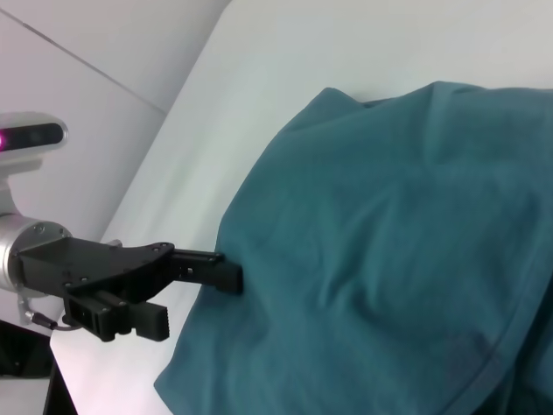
I want to know how far the spot at pixel (x=308, y=57) is from the camera. Answer in inches.
=> ~20.6 inches
Range to the spot at pixel (x=526, y=108), in inches?
=> ~10.4 inches
Give me the depth of the spot at pixel (x=78, y=131). Answer in inches.
=> ~32.3 inches
Is the spot at pixel (x=115, y=66) set back farther from the camera than the spot at pixel (x=171, y=385)? Write 1 for yes and 0 for no.
=> 1
Find the real distance, not the image one, between the spot at pixel (x=115, y=66) and the spot at pixel (x=526, y=108). Answer in inches.
=> ~27.8 inches
Using depth, how far is the spot at pixel (x=32, y=98) from the spot at pixel (x=49, y=70), in inches?
=> ~1.9 inches
Roughly how far is the spot at pixel (x=308, y=57) from the spot at pixel (x=171, y=385) in the actual scene, in inches?
=> ~13.1 inches
